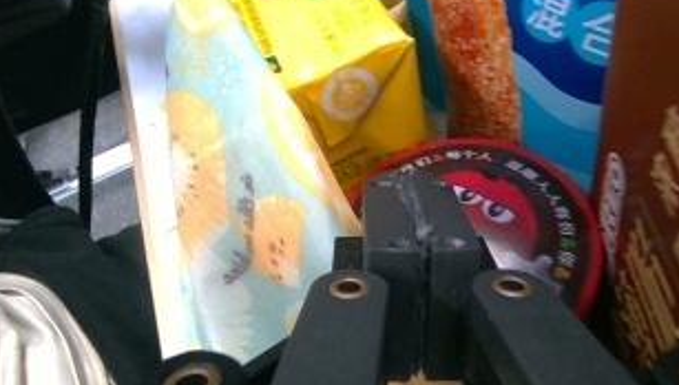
| the round red candy tin at [527, 206] depth (from camera) | 11 cm |
| point [439, 160]-point [147, 56] closer to camera | point [439, 160] |
| Euclidean point [635, 211]–point [509, 198] | 3 cm |
| farther from lens, point [635, 211] or point [509, 198] | point [509, 198] |
